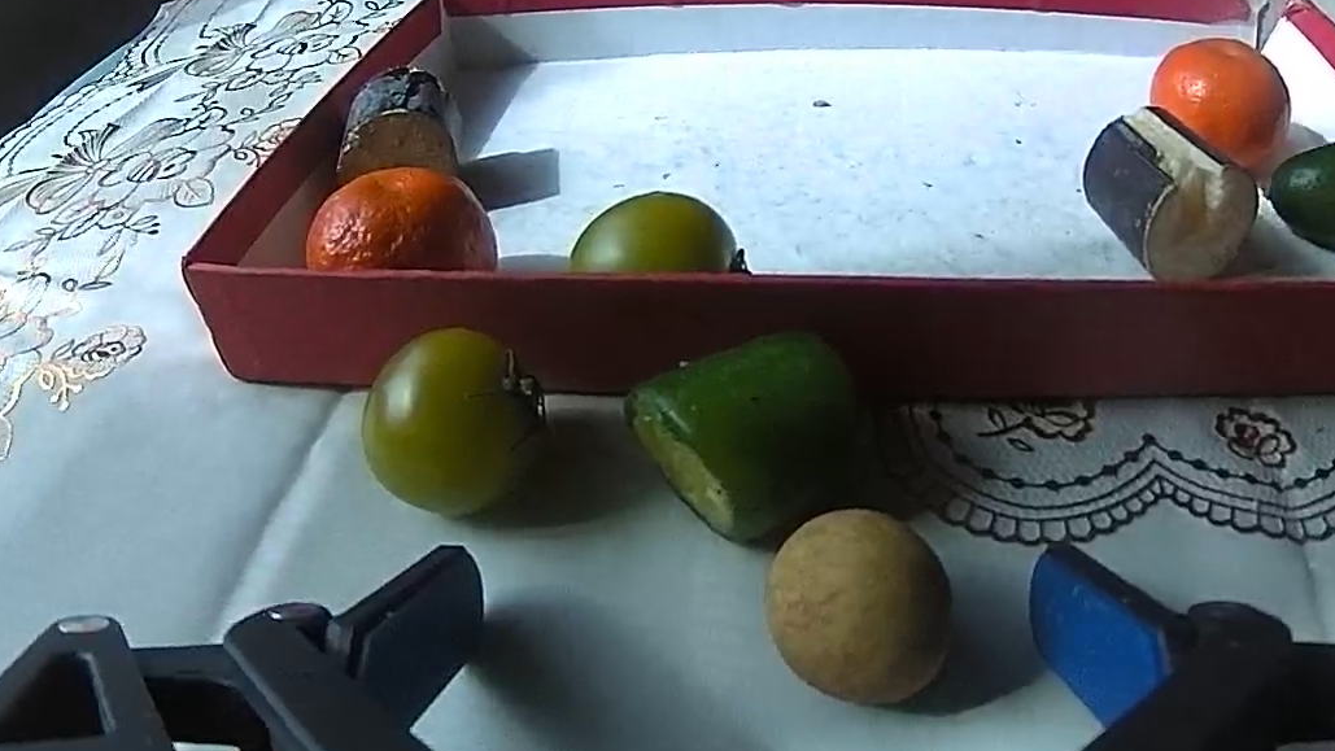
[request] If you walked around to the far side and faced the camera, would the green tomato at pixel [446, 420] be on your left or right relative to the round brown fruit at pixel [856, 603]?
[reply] right
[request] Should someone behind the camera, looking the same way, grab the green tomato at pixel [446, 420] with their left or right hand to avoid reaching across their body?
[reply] left
